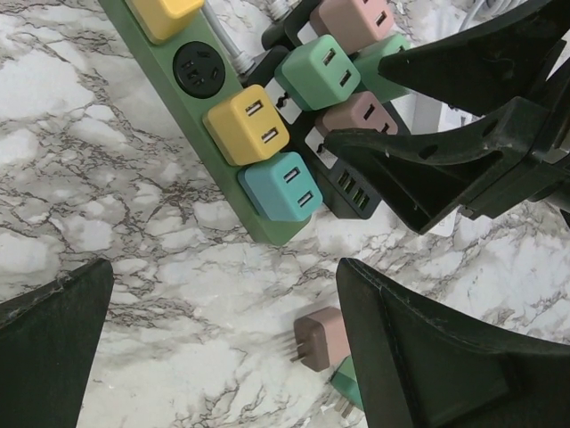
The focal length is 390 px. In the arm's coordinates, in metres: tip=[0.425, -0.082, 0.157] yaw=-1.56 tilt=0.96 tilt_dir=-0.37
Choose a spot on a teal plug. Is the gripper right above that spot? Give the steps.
Teal plug: pixel (276, 182)
Spot straight below the gripper: (139, 244)
Offset right in the picture ≈ 0.062 m
Offset up in the picture ≈ 0.040 m
Picture right, in the arm's axes = (cos(yaw), sin(yaw)) = (cos(-1.56), sin(-1.56)) = (0.011, -1.000)
Picture up, in the arm's axes = (-sin(yaw), cos(yaw)) = (1.000, 0.011)
Move = offset right · picture right + offset up · picture up = 0.062 · (0.011, -1.000) + 0.040 · (1.000, 0.011) = (0.041, -0.062) m
New position = tip + move = (0.425, -0.082) + (0.041, -0.062) = (0.466, -0.144) m
Length of the move = √(0.041² + (-0.062)²) = 0.074 m
Lined up (within 0.02 m)? 0.074 ≥ 0.02, so no
